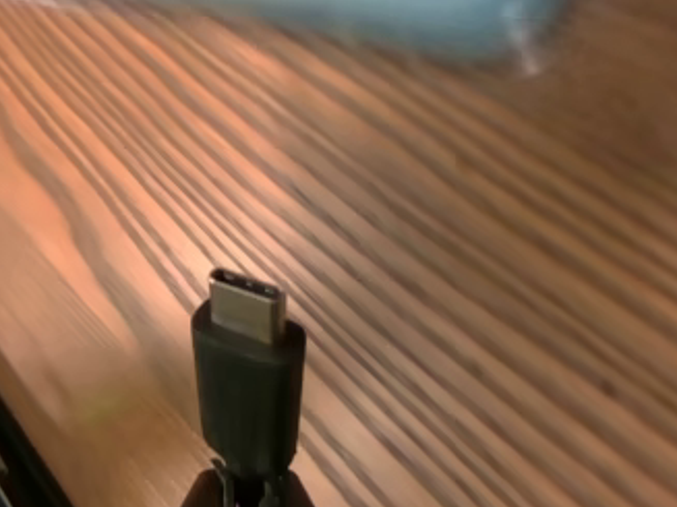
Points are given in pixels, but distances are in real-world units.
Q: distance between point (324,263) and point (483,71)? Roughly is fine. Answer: 3 inches
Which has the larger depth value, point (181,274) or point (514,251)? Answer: Point (181,274)
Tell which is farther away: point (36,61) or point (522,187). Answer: Point (36,61)
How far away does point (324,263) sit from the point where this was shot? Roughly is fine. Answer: 8 inches
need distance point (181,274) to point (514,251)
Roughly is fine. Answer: 5 inches
